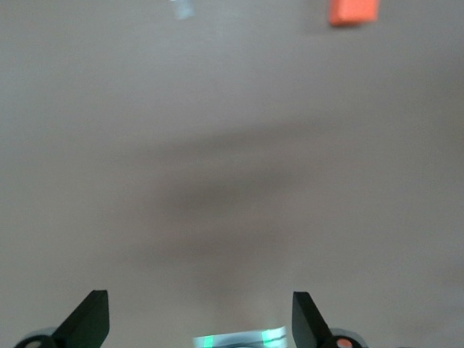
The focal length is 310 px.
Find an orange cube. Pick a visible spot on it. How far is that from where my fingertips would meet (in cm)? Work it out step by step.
Where the fingertips would meet: pixel (202, 297), depth ~ 16.4 cm
Orange cube: pixel (354, 4), depth ~ 42.4 cm
Forward = object depth - fingertip depth = 42.4 - 16.4 = 26.0 cm
Right of the fingertips ~ 19.2 cm
Down from the fingertips ~ -30.3 cm
Straight-line distance = sqrt(forward**2 + right**2 + down**2) = sqrt(26.0**2 + 19.2**2 + (-30.3)**2) = 44.3 cm
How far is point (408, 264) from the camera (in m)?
0.64
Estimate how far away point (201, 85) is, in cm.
50.4
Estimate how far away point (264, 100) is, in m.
0.51
